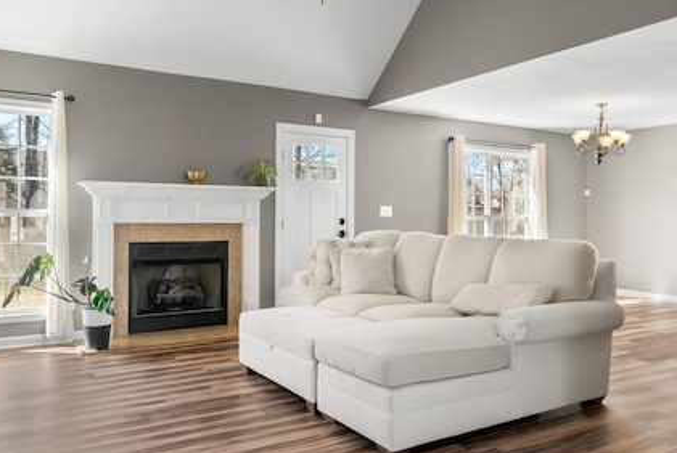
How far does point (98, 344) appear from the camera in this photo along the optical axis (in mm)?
5043

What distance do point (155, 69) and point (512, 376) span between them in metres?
4.50

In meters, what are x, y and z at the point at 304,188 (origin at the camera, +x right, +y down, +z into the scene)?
(-0.38, -0.43, 6.66)

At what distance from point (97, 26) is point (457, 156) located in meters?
4.48

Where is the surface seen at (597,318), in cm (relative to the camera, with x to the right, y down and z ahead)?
(155, 55, 338)

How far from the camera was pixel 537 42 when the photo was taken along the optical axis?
15.1 ft

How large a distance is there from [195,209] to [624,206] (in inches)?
245

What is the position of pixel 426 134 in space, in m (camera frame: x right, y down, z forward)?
(1.16, -1.21, 7.51)

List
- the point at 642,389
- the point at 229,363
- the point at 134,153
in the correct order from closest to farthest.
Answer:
the point at 642,389 → the point at 229,363 → the point at 134,153

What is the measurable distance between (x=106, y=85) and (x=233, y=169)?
4.72 ft

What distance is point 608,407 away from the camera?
11.4 feet

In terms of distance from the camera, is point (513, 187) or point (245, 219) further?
point (513, 187)

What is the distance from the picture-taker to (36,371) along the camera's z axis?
4.36 metres

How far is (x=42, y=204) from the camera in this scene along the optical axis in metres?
5.47

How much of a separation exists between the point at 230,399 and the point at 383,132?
4348 millimetres

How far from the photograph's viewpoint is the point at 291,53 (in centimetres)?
603

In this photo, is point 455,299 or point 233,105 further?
point 233,105

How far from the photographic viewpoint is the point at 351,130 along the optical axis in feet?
22.8

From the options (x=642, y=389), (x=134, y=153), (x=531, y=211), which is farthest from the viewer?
(x=531, y=211)

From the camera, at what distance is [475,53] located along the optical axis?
17.4ft

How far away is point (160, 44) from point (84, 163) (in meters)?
1.31

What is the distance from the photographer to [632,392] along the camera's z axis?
3.74 metres

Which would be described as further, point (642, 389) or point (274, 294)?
point (274, 294)
